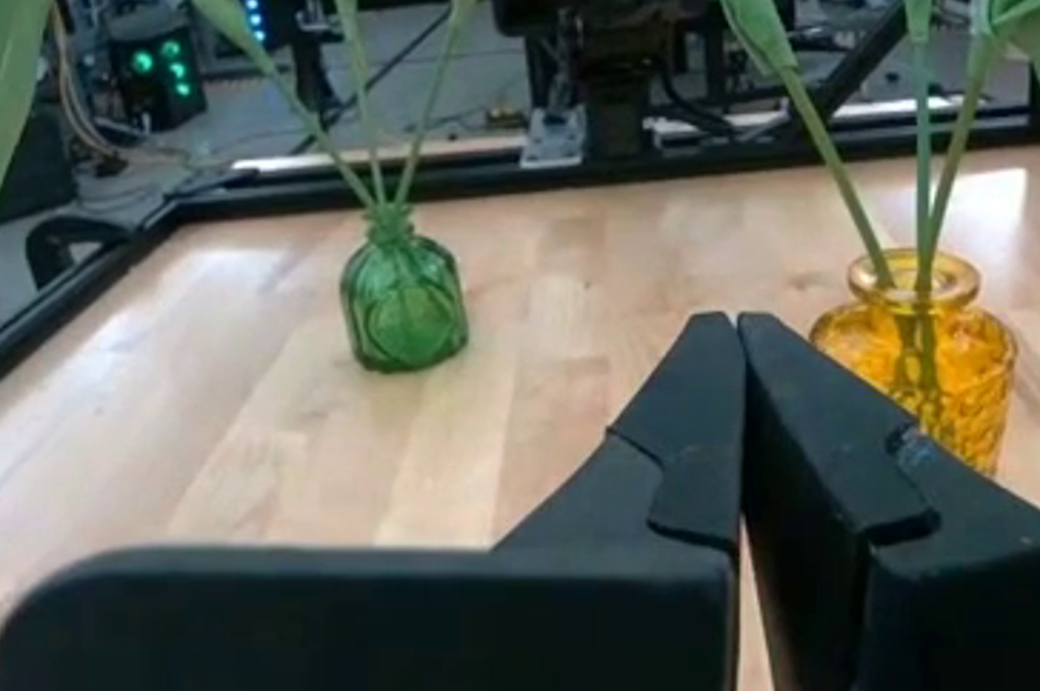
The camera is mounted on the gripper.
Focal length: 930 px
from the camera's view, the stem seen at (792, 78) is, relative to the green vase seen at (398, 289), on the right.
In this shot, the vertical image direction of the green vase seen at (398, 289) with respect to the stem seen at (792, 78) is down.
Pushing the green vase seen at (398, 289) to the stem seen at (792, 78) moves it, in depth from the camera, closer
